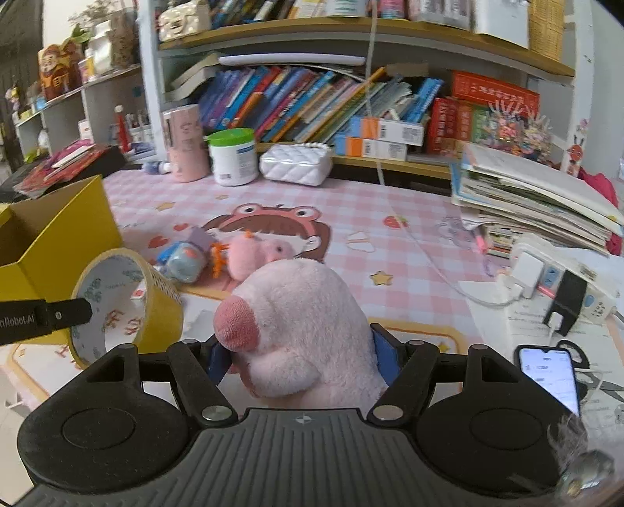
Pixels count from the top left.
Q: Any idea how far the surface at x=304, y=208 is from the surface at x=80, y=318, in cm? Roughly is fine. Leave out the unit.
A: 39
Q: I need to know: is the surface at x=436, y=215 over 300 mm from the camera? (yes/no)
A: yes
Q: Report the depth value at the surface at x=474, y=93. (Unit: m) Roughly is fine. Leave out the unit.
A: 0.47
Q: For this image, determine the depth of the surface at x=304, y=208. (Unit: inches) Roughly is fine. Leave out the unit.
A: 19
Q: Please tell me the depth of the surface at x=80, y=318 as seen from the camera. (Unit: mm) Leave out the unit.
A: 118
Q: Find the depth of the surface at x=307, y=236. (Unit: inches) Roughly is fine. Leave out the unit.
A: 16
